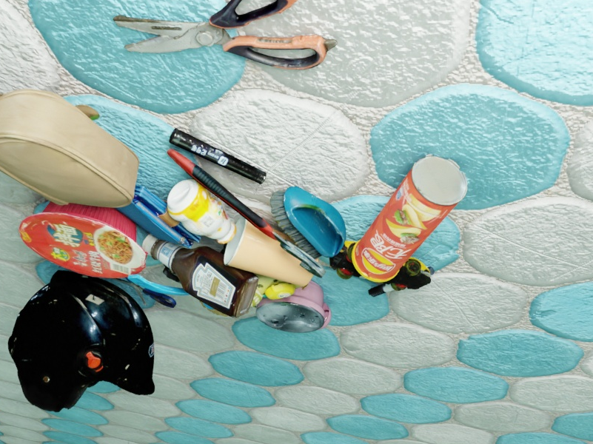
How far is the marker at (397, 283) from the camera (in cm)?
106.5
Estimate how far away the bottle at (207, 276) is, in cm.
103.0
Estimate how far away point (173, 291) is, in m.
1.125
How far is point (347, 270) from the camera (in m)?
0.984
